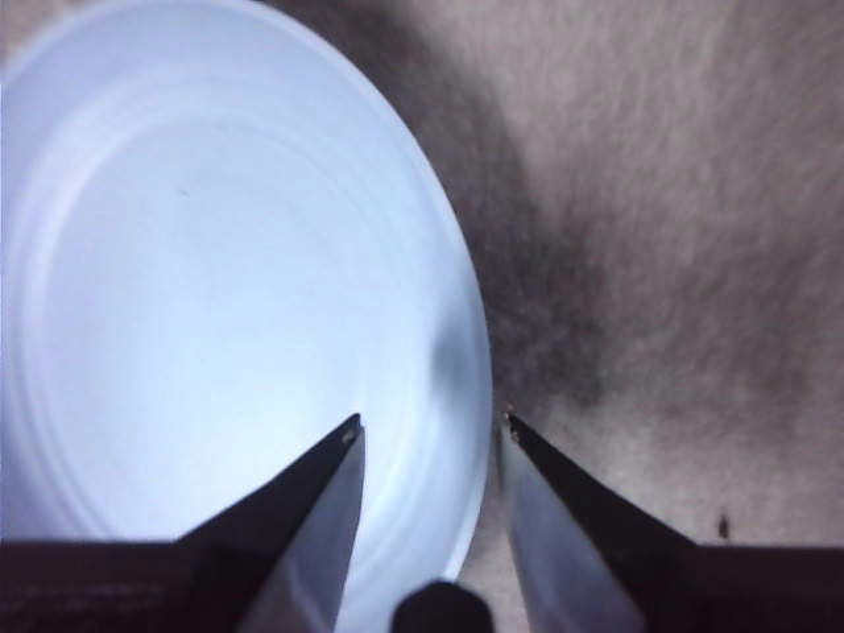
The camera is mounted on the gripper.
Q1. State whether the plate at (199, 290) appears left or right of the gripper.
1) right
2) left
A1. 2)

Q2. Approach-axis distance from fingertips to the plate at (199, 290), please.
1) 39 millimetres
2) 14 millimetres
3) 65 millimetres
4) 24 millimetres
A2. 3)

